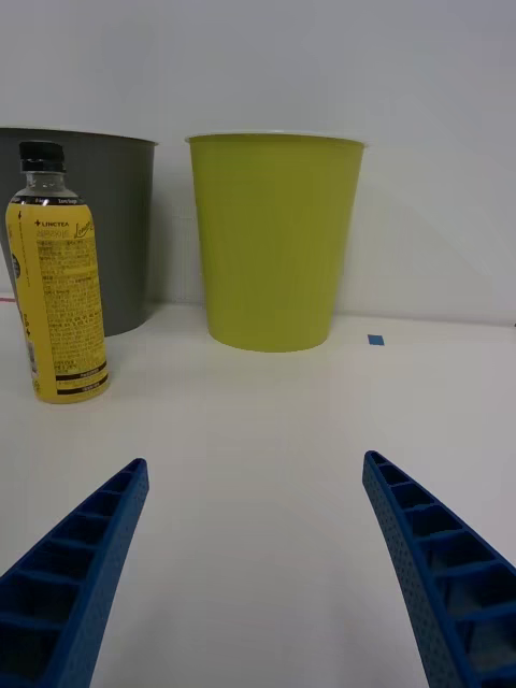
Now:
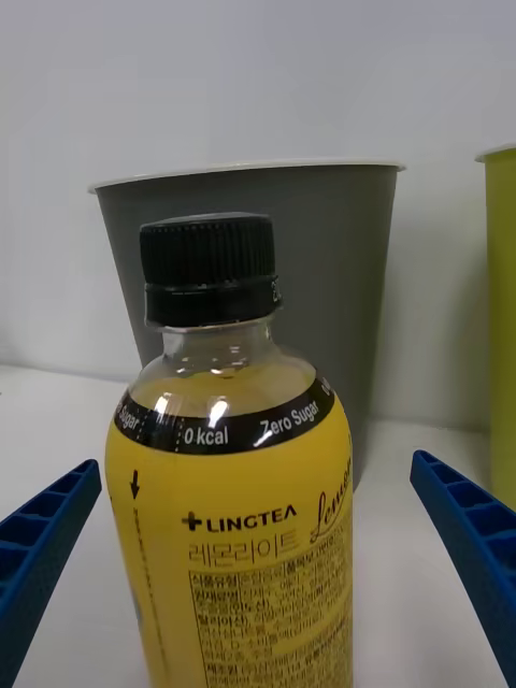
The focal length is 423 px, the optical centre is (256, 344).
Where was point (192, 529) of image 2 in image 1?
[38, 225]
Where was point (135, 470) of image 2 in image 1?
[20, 211]
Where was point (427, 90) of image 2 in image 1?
[177, 101]
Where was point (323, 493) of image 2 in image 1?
[77, 223]
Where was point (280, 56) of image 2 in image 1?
[90, 60]
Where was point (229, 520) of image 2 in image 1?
[48, 223]
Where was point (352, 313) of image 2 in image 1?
[124, 214]
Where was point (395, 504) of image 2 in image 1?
[156, 330]
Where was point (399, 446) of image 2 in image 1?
[168, 312]
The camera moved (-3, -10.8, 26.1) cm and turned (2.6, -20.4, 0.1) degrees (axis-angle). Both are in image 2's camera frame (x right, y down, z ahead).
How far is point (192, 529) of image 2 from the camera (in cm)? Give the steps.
Match in image 1: (38, 225)
Lens distortion: small
Corrected for the turn = (38, 225) rotated by (-2.6, 20.4, -0.1) degrees = (206, 257)
Parallax in y = 257 − 529 = -272 px
Pixels from centre = 257 − 344 = -87 px
Depth = (focal length × move down − pixels from centre × move ahead) / parallax = (423 × (-10.8) − (-87) × 26.1) / (-272) = (-4568.4 − (-2270.7)) / (-272) = -2297.7 / (-272) = 8.4 cm
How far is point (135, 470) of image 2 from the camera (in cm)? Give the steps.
Match in image 1: (20, 211)
Lens distortion: small
Corrected for the turn = (20, 211) rotated by (-2.6, 20.4, -0.1) degrees = (192, 246)
Parallax in y = 246 − 470 = -224 px
Pixels from centre = 246 − 344 = -98 px
Depth = (focal length × move down − pixels from centre × move ahead) / parallax = (423 × (-10.8) − (-98) × 26.1) / (-224) = (-4568.4 − (-2557.8)) / (-224) = -2010.6 / (-224) = 9.0 cm
